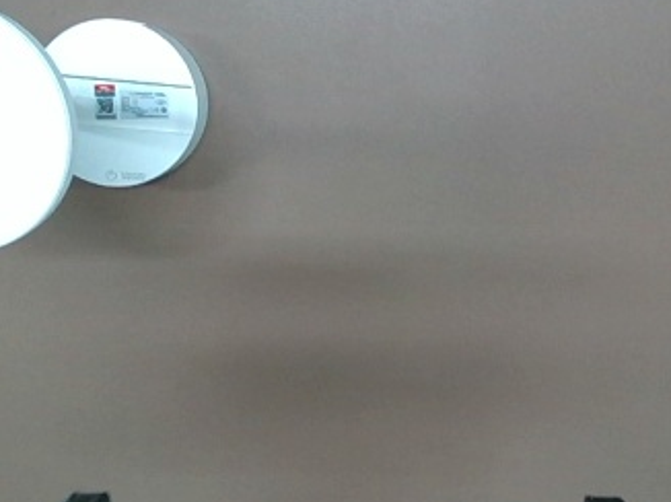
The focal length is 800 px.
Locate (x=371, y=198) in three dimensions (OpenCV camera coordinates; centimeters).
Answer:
(2.8, -4.0, 60.7)

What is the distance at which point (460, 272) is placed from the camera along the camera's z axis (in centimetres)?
61.6

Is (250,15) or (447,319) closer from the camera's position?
(250,15)

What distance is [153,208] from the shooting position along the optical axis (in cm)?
61.7

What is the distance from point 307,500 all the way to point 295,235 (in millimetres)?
223

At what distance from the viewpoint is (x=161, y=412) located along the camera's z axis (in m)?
0.66

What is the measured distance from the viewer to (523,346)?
0.63 metres

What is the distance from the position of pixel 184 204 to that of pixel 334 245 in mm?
118

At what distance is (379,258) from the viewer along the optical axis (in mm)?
617

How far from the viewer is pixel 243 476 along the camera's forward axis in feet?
2.18

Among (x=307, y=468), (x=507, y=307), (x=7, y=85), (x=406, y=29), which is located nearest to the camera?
(x=7, y=85)

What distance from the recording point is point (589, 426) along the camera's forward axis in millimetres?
641

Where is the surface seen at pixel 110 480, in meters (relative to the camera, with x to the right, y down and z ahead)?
(-0.181, 0.186, 0.671)

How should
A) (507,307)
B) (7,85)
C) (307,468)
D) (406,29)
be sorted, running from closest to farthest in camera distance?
1. (7,85)
2. (406,29)
3. (507,307)
4. (307,468)

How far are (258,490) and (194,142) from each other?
11.36 inches

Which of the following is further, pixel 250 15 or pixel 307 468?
pixel 307 468

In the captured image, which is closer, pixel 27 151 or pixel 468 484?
pixel 27 151

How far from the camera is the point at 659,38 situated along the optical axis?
22.34 inches

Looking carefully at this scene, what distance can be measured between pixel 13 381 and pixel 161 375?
0.384 feet

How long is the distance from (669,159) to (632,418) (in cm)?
21.3

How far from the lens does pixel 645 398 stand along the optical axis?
63.4 centimetres

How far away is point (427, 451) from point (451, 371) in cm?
7.2

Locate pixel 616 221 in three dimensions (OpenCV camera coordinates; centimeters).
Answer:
(21.8, -2.3, 60.1)
